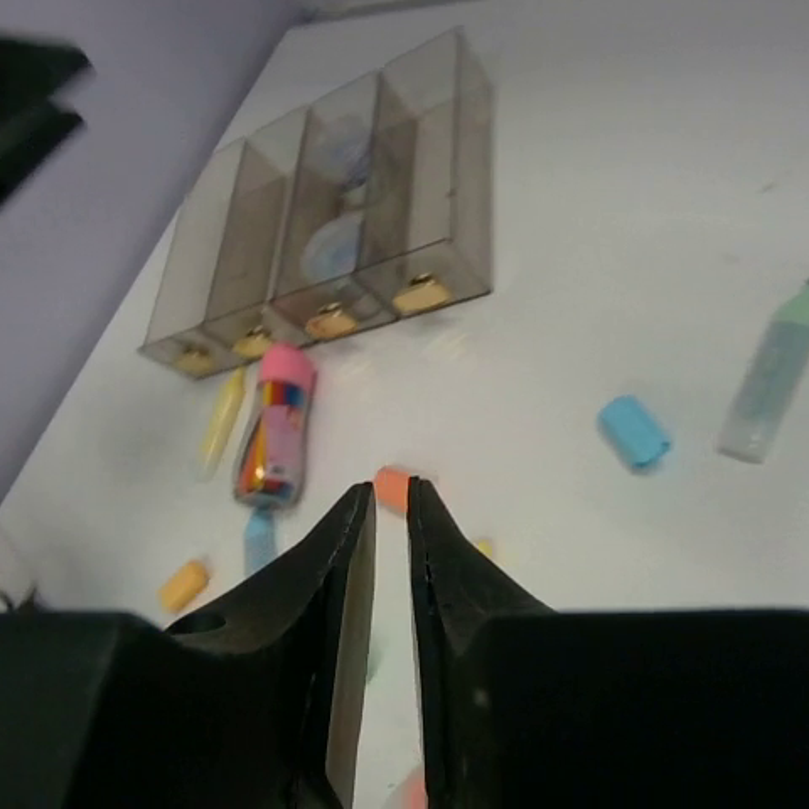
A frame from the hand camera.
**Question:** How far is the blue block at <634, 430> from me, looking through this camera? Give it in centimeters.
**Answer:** Estimated at 35.9 centimeters.

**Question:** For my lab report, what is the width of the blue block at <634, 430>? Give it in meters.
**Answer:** It's about 0.029 meters across.

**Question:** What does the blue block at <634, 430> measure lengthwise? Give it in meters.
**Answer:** Roughly 0.043 meters.

